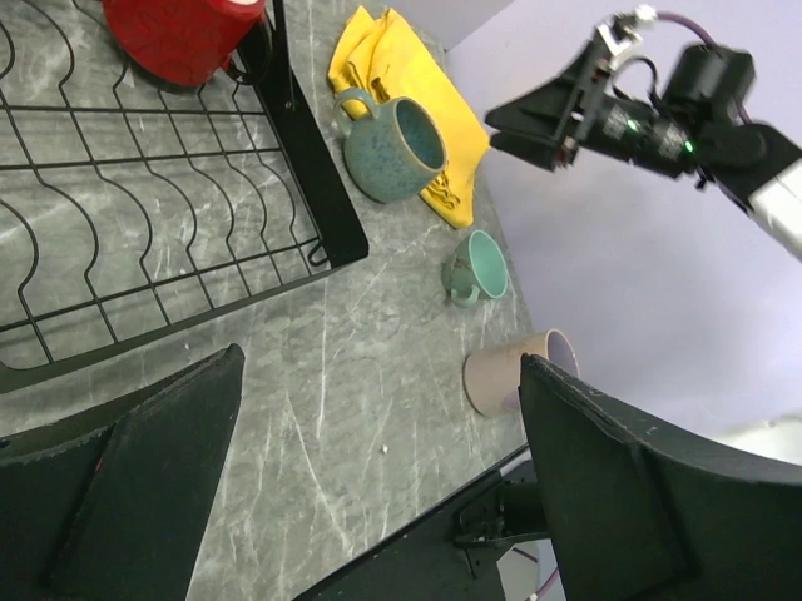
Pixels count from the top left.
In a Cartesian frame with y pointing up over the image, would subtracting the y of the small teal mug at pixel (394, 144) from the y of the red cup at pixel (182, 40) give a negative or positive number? positive
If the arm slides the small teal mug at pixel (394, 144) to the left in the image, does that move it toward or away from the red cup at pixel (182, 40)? toward
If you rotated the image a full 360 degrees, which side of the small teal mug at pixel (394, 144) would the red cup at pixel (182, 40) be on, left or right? left
